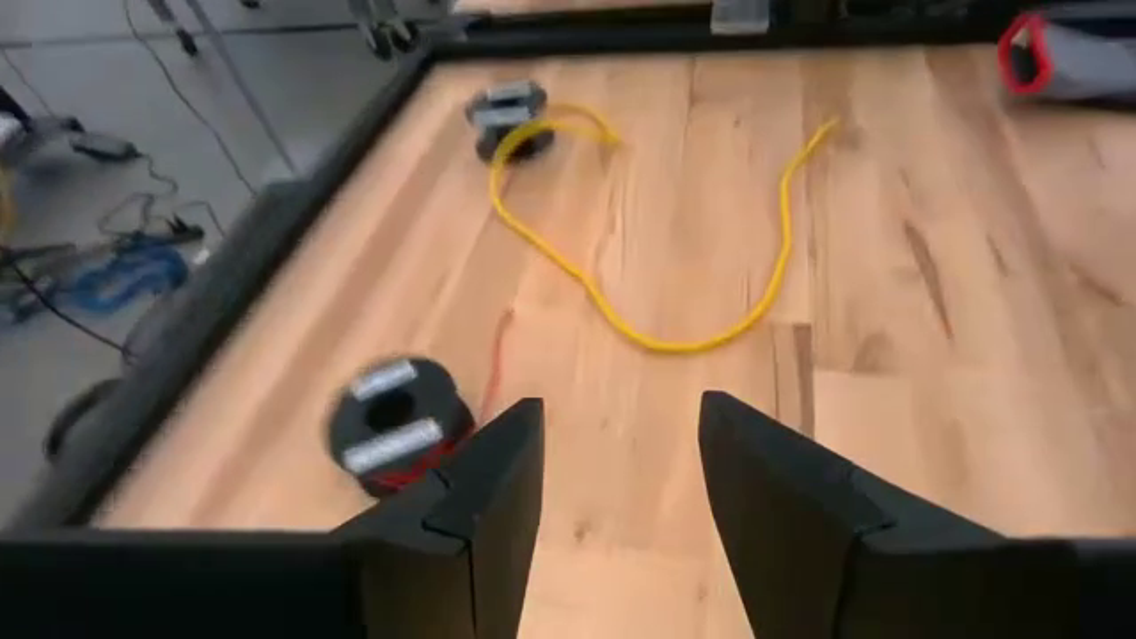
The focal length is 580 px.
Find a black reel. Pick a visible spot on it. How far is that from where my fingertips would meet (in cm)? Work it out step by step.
Where the fingertips would meet: at (626, 425), depth ~ 11.0 cm
Black reel: at (403, 418), depth ~ 28.2 cm
Ahead = object depth - fingertip depth = 28.2 - 11.0 = 17.2 cm
Right of the fingertips ~ -9.3 cm
Down from the fingertips ~ 2.7 cm
Total distance = sqrt(ahead**2 + right**2 + down**2) = sqrt(17.2**2 + (-9.3)**2 + 2.7**2) = 19.7 cm
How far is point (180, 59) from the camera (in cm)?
270.6
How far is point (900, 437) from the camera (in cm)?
27.0
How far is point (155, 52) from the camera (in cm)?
281.2
